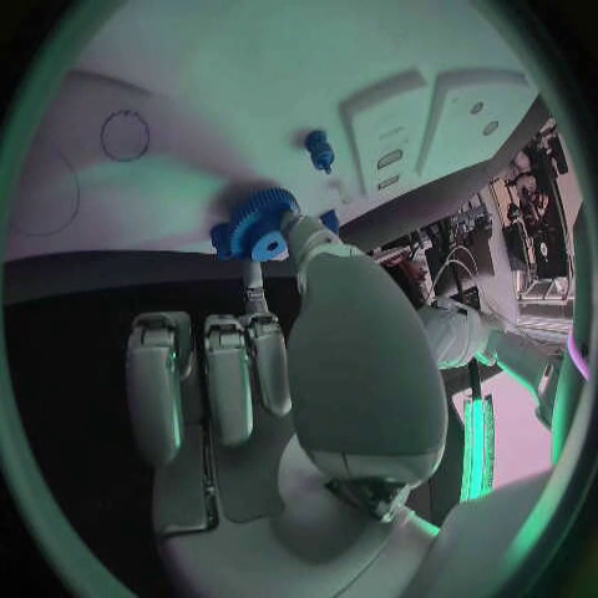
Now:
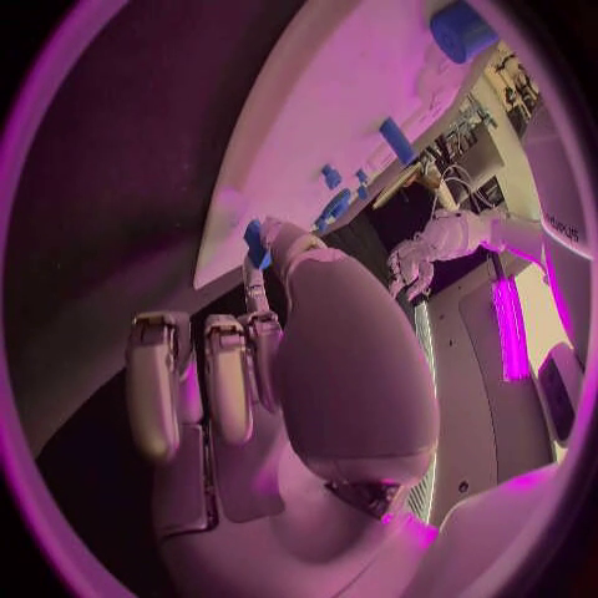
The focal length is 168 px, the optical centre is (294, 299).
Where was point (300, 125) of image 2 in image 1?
out of view
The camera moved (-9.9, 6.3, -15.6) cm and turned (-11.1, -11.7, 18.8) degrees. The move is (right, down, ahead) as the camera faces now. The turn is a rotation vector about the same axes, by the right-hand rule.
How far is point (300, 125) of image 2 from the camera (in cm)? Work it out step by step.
In image 1: out of view, so can't triangulate
Estimated depth ≈ 6.8 cm
